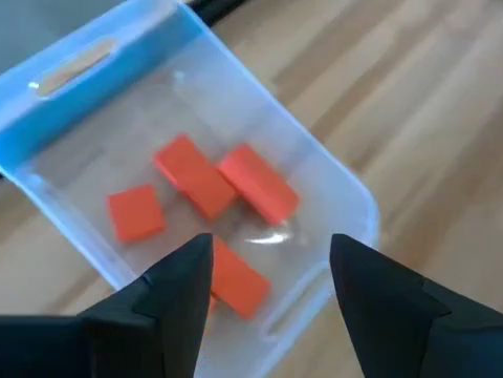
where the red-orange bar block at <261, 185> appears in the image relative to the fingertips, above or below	above
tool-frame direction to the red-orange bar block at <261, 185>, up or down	down
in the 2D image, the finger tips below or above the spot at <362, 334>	above
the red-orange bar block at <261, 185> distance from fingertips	13.5 centimeters
